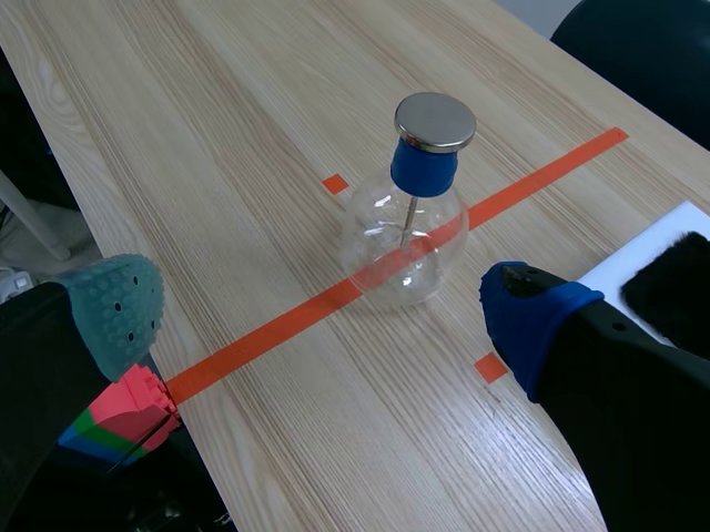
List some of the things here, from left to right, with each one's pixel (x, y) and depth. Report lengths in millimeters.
1. clear glass bottle: [405, 227]; 284 mm
2. white board: [609, 276]; 290 mm
3. black chair: [657, 52]; 538 mm
4. black fuzzy cloth: [671, 293]; 283 mm

